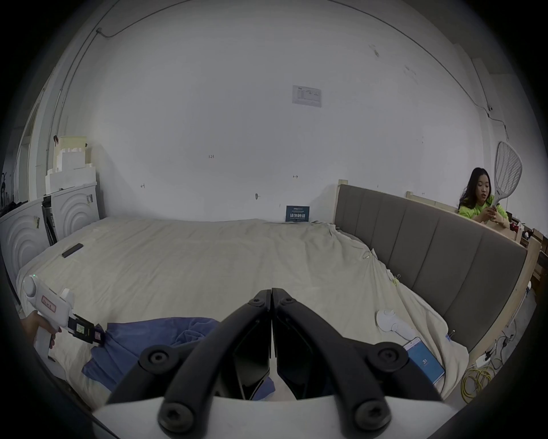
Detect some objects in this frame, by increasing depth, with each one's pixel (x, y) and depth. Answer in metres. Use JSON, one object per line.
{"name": "white handheld device", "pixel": [387, 320], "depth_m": 0.302}
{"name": "dark blue box", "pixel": [294, 213], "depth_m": 1.220}

